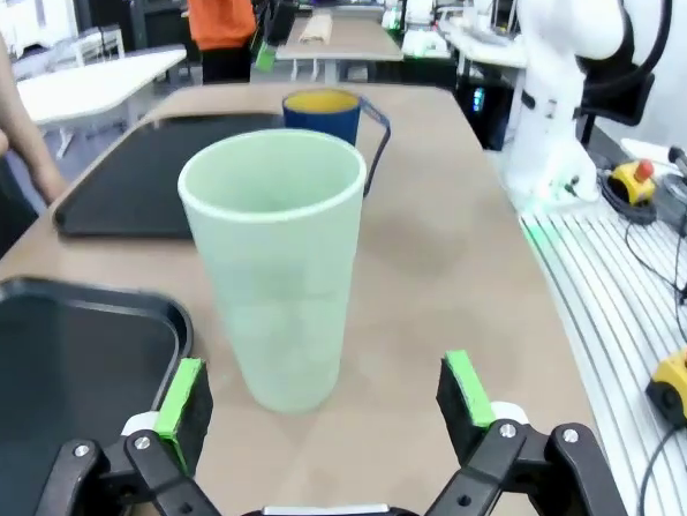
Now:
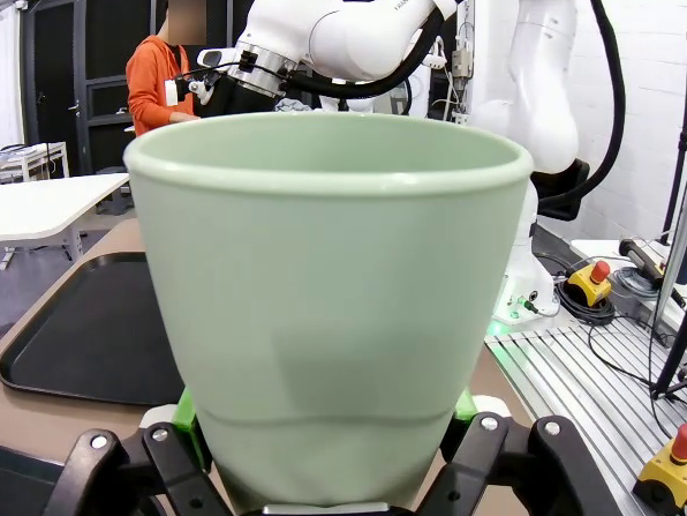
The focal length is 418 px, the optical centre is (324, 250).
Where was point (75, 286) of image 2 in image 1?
[131, 147]
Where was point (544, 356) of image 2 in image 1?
[579, 241]
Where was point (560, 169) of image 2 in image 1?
[606, 54]
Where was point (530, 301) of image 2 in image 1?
[571, 185]
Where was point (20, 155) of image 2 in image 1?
[74, 47]
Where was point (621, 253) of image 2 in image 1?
[670, 160]
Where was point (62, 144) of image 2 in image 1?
[118, 32]
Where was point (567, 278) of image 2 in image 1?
[612, 172]
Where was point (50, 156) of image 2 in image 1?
[105, 45]
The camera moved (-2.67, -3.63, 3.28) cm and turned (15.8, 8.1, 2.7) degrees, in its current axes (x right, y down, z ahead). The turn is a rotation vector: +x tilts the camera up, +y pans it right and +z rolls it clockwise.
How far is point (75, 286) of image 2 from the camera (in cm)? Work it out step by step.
Match in image 1: (131, 147)
Lens distortion: too large to triangulate
Estimated depth: about 54.0 cm
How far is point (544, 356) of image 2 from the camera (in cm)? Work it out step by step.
Match in image 1: (579, 241)
Lens distortion: too large to triangulate
Estimated depth: about 63.9 cm
